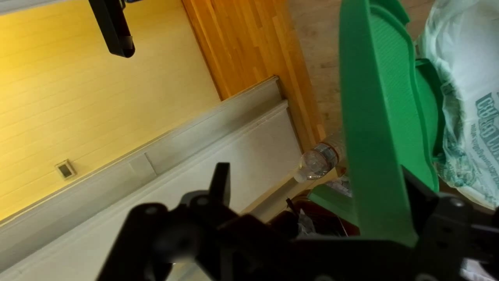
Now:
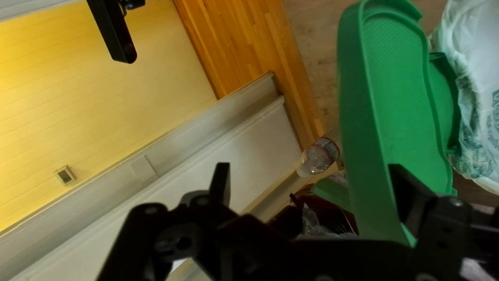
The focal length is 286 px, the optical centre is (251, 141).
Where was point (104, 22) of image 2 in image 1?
[102, 14]
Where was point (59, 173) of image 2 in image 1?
[59, 167]
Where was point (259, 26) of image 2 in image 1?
[266, 29]
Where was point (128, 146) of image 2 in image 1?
[130, 144]
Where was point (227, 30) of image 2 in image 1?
[234, 32]
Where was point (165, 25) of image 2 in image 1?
[172, 24]
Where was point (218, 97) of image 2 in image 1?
[222, 99]
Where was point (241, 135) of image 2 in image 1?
[243, 137]
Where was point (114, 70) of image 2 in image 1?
[119, 67]
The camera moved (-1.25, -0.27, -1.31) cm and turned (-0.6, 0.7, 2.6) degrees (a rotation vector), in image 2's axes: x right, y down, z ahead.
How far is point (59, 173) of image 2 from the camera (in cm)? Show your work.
In image 1: (59, 167)
Lens distortion: small
Corrected for the turn = (59, 167) rotated by (0.6, -0.7, -2.6) degrees = (55, 173)
Disparity in x = 55 − 59 = -4 px, too small to triangulate
Depth by eye ≈ 233.3 cm
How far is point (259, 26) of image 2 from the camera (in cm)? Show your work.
In image 1: (266, 29)
Lens distortion: small
Corrected for the turn = (266, 29) rotated by (0.6, -0.7, -2.6) degrees = (257, 25)
Disparity in x = 257 − 259 = -2 px, too small to triangulate
Depth by eye ≈ 212.0 cm
